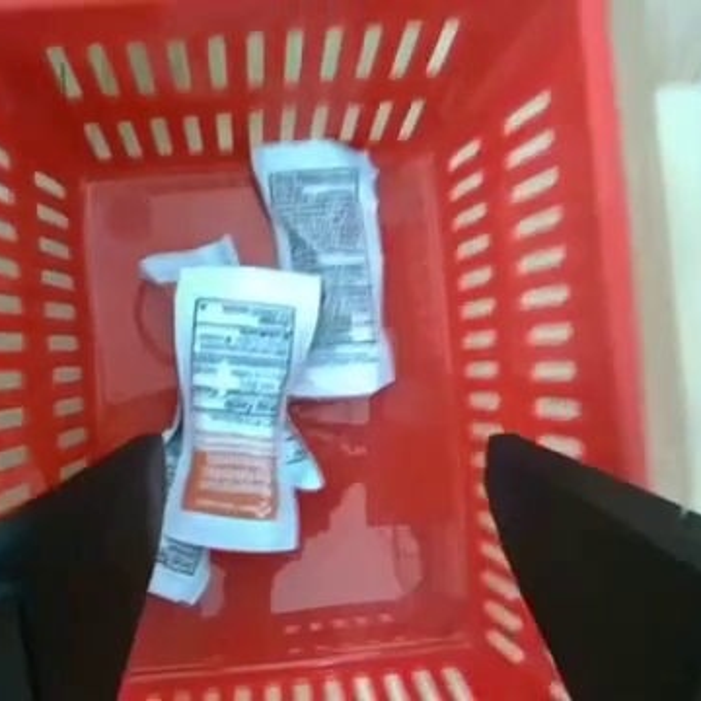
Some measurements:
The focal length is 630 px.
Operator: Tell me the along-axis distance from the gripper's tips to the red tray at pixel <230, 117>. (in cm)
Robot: Around 4.7 cm.
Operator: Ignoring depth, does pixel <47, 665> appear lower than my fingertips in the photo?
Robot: Yes.
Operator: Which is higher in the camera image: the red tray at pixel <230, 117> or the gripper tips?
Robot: The red tray at pixel <230, 117>.
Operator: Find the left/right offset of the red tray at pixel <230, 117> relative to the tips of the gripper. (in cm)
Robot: 2.0 cm left.
